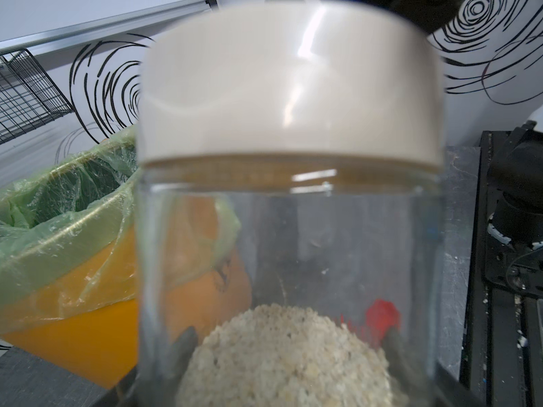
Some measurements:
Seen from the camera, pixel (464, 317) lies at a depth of 11 inches.
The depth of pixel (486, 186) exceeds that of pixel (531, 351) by 7 inches.
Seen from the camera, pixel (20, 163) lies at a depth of 20 inches.
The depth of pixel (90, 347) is 8 inches.
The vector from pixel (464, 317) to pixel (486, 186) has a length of 10 inches.
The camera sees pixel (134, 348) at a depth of 9 inches.
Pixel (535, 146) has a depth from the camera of 10 inches.
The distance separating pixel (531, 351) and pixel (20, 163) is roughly 34 inches.
